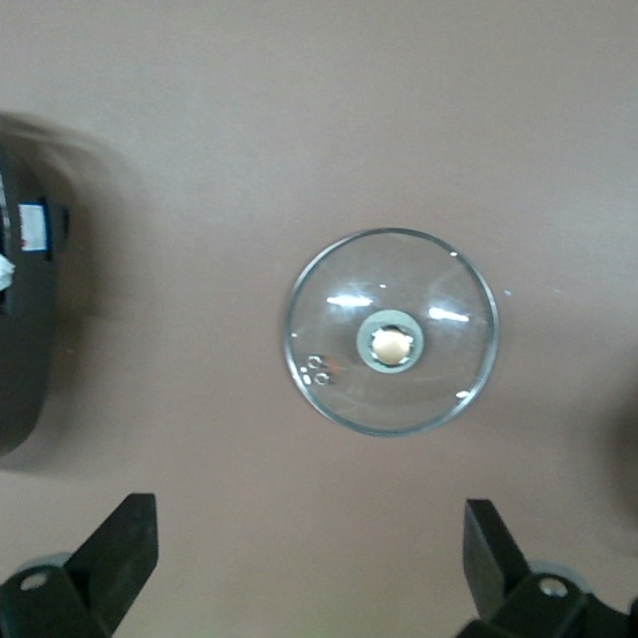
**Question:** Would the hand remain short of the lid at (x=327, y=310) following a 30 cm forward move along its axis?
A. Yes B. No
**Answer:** A

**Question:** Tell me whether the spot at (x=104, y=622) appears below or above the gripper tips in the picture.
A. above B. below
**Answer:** B

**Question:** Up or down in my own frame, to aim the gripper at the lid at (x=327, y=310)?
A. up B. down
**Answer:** A

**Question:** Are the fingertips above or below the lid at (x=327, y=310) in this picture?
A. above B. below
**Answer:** B

